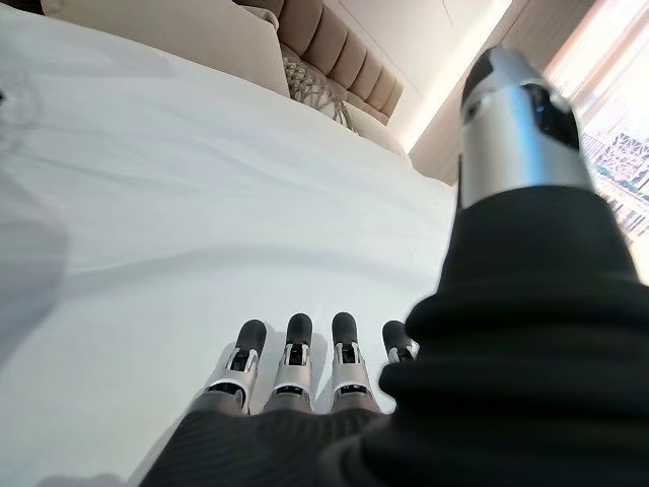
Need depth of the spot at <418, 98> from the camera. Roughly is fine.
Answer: 207 cm.
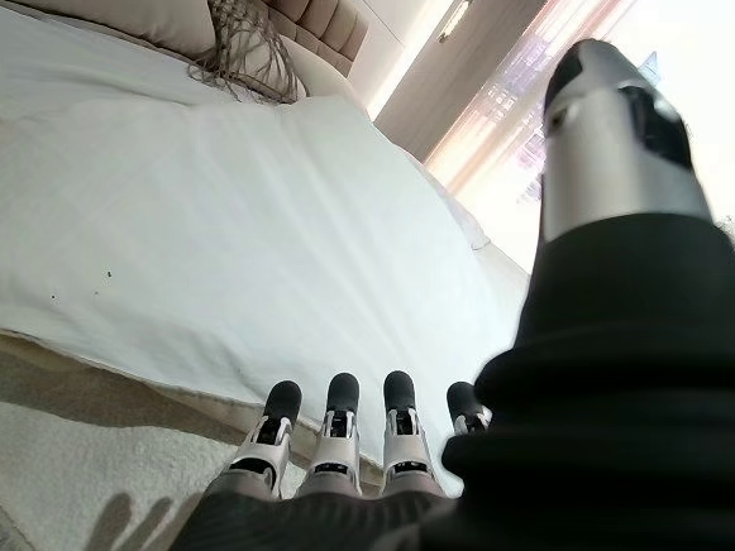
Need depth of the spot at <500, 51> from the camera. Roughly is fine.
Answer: 247 cm.
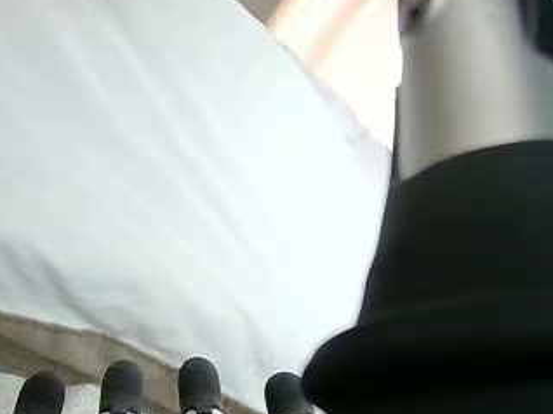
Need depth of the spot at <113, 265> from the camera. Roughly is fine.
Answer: 35 cm.
